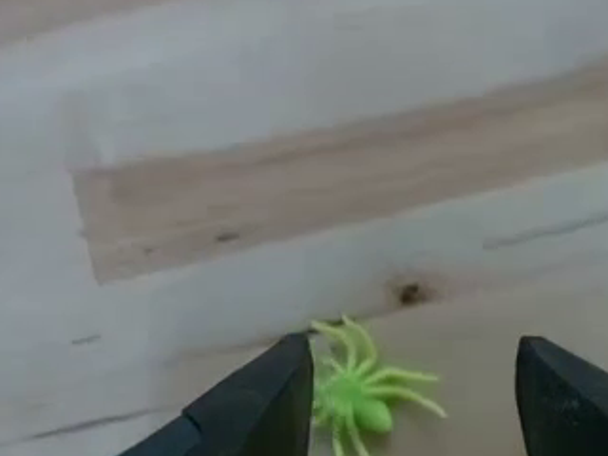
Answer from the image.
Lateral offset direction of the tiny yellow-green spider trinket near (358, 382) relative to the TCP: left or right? The tiny yellow-green spider trinket near (358, 382)? left.
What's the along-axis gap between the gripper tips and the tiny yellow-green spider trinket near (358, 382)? 0.014 m.
